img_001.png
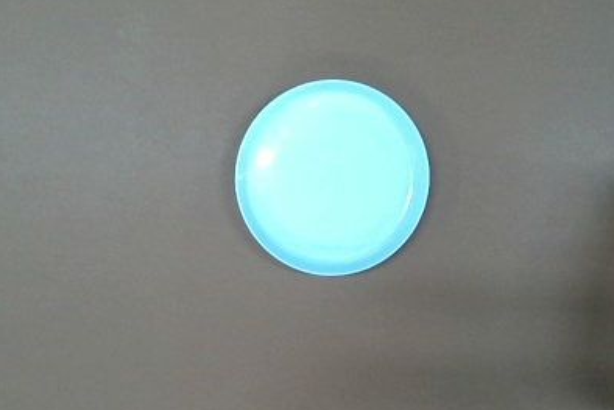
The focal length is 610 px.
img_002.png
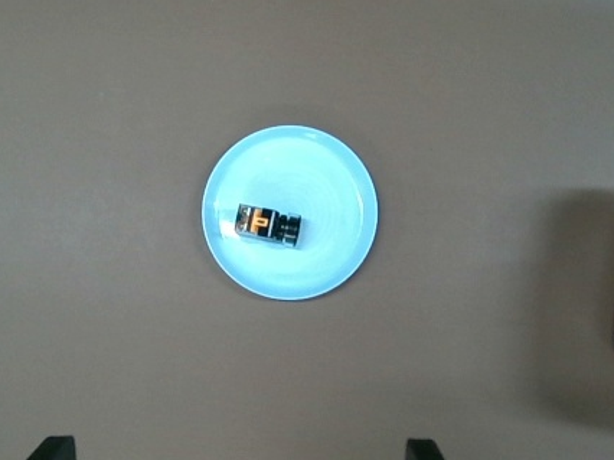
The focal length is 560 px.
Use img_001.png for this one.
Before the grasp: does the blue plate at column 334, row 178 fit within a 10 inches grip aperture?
Yes
